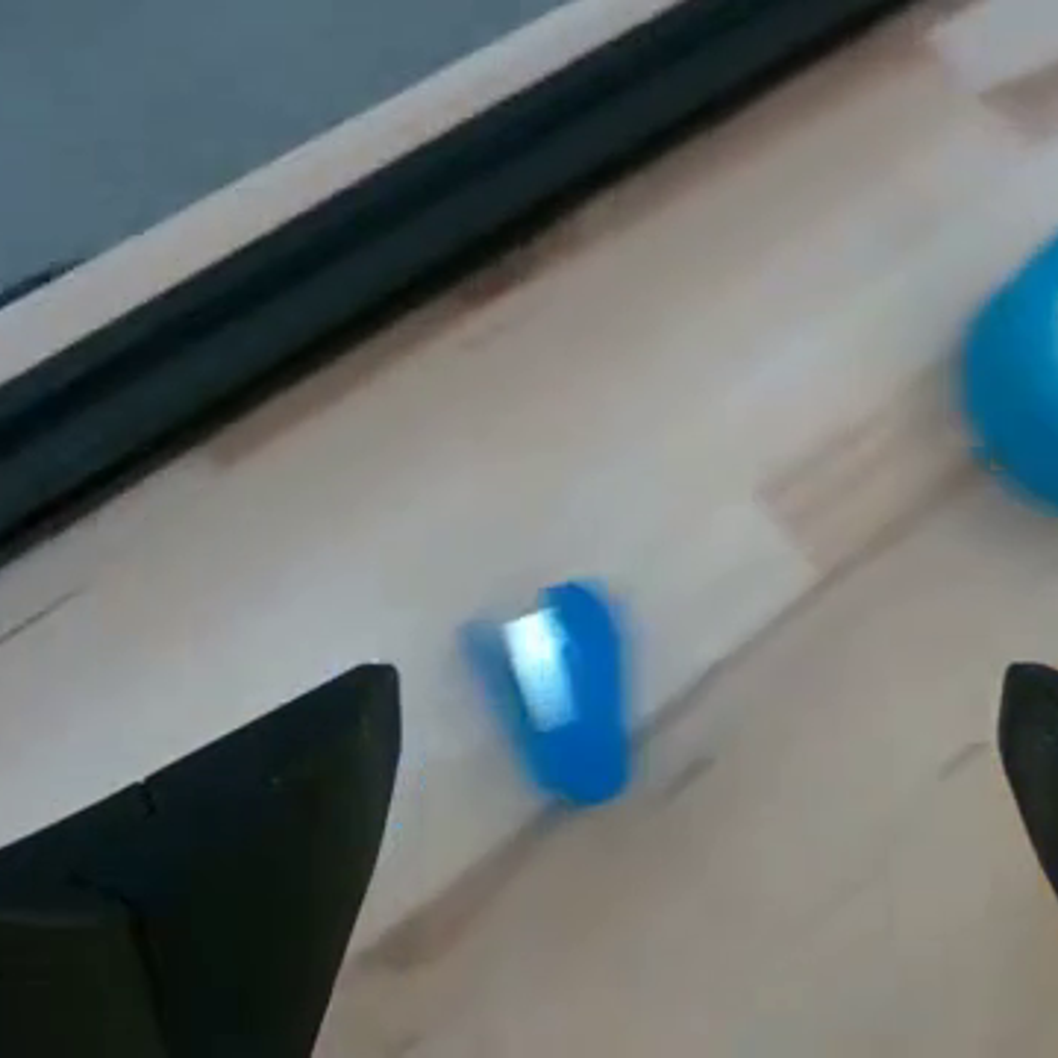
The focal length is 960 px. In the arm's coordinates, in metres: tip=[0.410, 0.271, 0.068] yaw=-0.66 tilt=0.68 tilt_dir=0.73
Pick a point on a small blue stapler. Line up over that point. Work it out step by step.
Small blue stapler: pixel (559, 692)
Spot straight below the gripper: (635, 753)
Gap right in the picture ≈ -0.013 m
Gap up in the picture ≈ 0.010 m
Picture right, in the arm's axes = (cos(yaw), sin(yaw)) = (cos(-0.66), sin(-0.66)) = (0.790, -0.613)
Picture up, in the arm's axes = (-sin(yaw), cos(yaw)) = (0.613, 0.790)
Move = gap right × picture right + gap up × picture up = -0.013 × (0.790, -0.613) + 0.010 × (0.613, 0.790) = (-0.004, 0.016) m
New position = tip + move = (0.410, 0.271) + (-0.004, 0.016) = (0.406, 0.287) m
Distance to move = √((-0.004)² + 0.016²) = 0.016 m
Lined up to begin with (within 0.02 m)? 0.016 < 0.02, so yes
